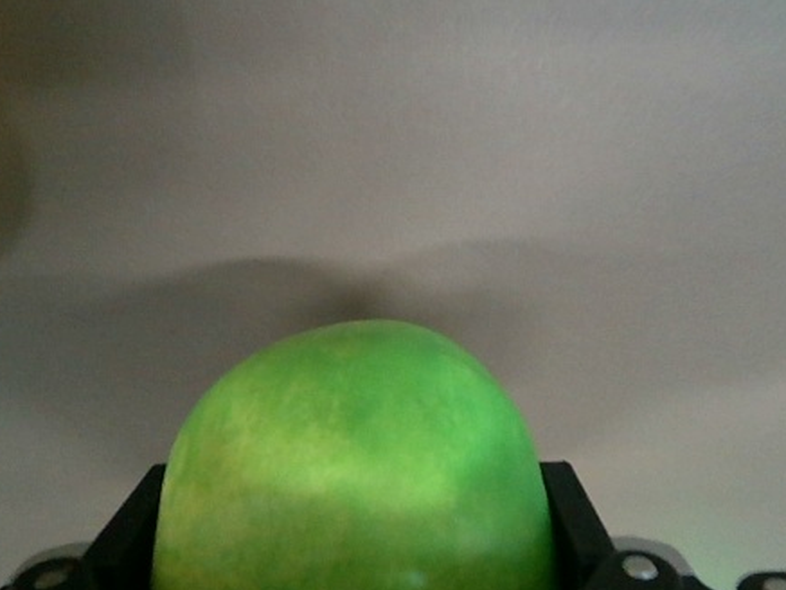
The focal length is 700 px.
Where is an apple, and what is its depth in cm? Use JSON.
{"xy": [355, 506], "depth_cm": 10.9}
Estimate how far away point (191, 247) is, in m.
0.180
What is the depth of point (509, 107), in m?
0.168
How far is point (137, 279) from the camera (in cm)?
18.4
